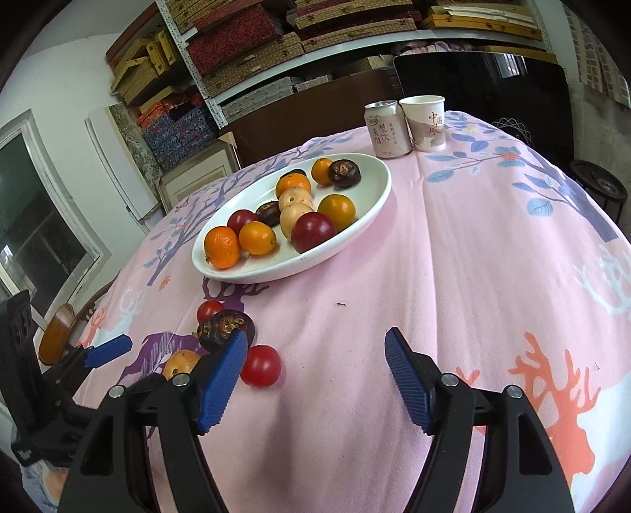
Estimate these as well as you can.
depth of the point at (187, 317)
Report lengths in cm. 24.4 cm
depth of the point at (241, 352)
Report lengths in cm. 10.8 cm
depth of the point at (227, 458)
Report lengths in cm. 12.0 cm
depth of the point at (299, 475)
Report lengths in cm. 10.3 cm
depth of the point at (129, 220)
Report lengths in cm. 114.4 cm
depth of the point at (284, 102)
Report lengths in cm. 96.2 cm
